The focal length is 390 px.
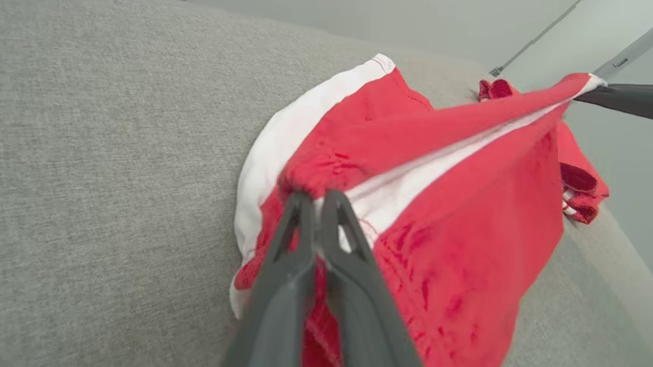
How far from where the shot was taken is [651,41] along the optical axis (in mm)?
1027

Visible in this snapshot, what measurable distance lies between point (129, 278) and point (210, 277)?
0.104 ft

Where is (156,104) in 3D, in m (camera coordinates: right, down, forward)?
(-0.091, -0.042, 0.209)

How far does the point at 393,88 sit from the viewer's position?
1.148 ft

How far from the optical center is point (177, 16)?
0.905 ft

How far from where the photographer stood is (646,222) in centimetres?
113.3

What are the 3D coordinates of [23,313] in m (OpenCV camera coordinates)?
(-0.101, 0.043, 0.128)

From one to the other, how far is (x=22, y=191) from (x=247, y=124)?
4.62 inches

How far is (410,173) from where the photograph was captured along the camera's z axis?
142 millimetres

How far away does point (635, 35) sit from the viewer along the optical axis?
100.0 centimetres

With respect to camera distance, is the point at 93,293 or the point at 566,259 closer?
the point at 93,293

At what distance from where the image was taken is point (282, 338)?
0.216 ft

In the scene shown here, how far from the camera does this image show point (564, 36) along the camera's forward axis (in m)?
1.08

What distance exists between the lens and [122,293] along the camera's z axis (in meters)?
0.15

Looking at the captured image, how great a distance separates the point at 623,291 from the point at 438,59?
13.81 inches

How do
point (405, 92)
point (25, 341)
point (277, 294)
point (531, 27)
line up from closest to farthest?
point (277, 294) → point (25, 341) → point (405, 92) → point (531, 27)

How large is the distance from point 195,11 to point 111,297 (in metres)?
0.23

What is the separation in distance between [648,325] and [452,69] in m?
0.38

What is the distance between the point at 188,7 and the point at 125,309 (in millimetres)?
233

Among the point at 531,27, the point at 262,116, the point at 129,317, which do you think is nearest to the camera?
the point at 129,317

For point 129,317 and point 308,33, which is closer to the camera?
point 129,317

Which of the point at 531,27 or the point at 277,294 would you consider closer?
the point at 277,294

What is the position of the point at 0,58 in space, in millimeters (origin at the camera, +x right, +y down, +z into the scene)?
(-154, -59, 179)
